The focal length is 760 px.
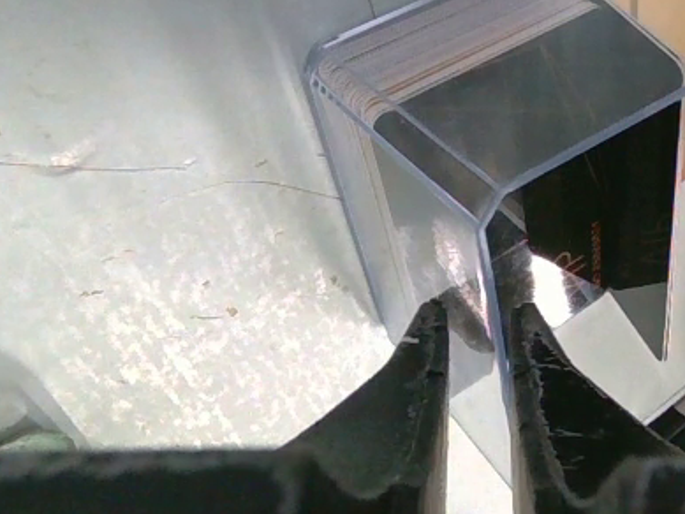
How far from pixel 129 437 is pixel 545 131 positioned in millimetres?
120

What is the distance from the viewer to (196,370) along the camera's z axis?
18.4 cm

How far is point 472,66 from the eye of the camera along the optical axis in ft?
0.445

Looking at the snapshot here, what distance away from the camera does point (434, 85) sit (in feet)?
0.440

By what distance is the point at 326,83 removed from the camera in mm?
145

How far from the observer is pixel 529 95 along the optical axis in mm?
127

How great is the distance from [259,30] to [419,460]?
9.5 cm

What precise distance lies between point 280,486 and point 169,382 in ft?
0.500

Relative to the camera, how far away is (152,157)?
14.9 cm

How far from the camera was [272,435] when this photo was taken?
0.699 ft

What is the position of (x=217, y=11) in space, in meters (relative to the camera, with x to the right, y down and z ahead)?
(-0.021, -0.044, 0.139)

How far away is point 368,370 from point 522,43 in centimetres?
10.8

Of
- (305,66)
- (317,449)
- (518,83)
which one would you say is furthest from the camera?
(305,66)

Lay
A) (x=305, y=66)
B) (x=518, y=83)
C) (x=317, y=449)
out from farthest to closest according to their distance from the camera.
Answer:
(x=305, y=66)
(x=518, y=83)
(x=317, y=449)

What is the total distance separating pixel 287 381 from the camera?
20.1 cm

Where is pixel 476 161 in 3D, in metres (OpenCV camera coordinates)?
(0.021, -0.015, 0.117)

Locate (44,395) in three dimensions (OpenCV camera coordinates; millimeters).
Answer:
(-58, 28, 168)

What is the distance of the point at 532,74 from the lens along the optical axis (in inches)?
5.16

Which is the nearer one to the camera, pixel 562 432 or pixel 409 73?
pixel 562 432

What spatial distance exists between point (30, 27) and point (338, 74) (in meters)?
0.050

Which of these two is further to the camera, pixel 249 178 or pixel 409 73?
pixel 249 178

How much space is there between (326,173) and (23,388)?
0.073 m
